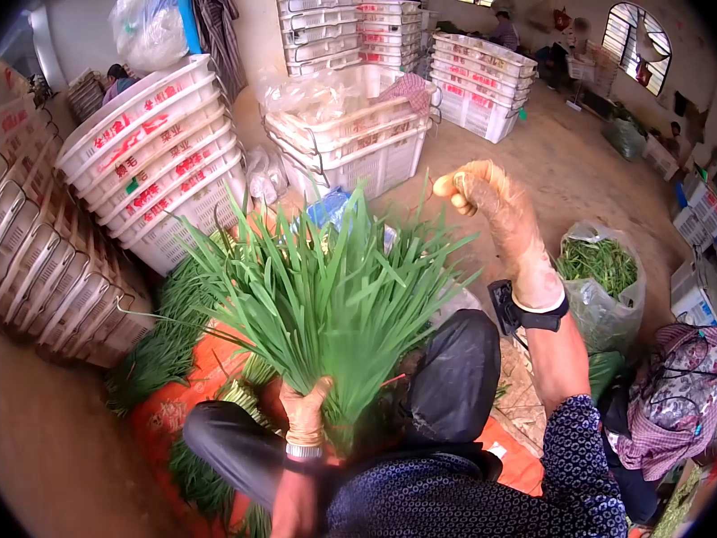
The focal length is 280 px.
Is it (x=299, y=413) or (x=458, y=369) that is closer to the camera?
(x=299, y=413)

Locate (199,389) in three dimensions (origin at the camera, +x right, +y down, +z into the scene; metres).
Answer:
(-0.577, 0.437, 0.813)

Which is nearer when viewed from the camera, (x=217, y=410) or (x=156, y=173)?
(x=217, y=410)

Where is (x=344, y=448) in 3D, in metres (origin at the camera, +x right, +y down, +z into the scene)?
(-0.030, 0.391, 0.510)

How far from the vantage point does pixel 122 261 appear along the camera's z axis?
0.762 metres

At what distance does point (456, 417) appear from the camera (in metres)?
0.454

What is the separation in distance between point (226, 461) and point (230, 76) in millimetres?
1322

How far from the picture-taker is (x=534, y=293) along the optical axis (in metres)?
0.243

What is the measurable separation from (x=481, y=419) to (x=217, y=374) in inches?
33.37

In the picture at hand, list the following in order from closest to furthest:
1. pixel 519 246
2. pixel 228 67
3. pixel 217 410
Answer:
pixel 519 246
pixel 217 410
pixel 228 67

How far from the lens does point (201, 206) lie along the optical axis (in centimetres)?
99.3

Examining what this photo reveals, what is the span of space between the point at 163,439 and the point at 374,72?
1.930 meters

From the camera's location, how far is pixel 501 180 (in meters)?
0.227

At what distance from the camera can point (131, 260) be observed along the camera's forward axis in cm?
83.3

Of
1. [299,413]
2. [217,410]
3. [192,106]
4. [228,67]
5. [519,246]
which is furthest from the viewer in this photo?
[228,67]

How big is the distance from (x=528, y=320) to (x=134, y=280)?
1220 mm

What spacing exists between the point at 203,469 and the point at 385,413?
64.9 centimetres

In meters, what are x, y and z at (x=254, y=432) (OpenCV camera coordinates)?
(-0.208, 0.328, 0.454)

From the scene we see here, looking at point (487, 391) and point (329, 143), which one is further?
point (329, 143)

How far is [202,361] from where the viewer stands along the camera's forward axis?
0.873 meters

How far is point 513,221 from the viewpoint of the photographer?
0.706 feet

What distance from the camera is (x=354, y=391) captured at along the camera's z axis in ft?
1.374

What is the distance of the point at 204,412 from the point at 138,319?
66.7 centimetres
